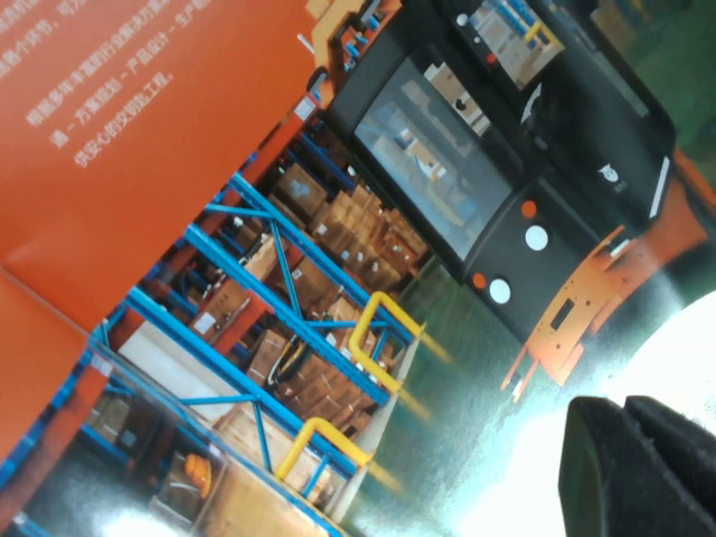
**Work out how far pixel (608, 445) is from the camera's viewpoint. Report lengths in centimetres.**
Roughly 9.2 cm.

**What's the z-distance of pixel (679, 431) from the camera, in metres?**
Maybe 0.096 m.

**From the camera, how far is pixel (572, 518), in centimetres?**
I'd say 10.7 cm.

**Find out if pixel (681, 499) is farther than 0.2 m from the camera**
No.

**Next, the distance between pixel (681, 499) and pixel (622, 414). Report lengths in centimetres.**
Around 2.4 cm.

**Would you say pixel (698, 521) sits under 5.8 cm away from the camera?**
No.

